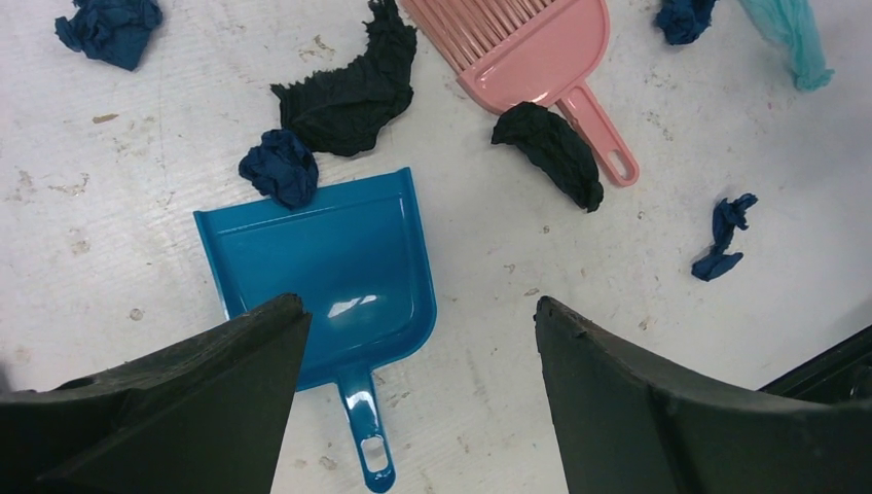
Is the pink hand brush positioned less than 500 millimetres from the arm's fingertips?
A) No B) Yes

B) Yes

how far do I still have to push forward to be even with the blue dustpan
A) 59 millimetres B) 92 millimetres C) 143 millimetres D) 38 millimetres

B) 92 millimetres

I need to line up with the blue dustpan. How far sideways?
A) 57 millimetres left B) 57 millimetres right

A) 57 millimetres left

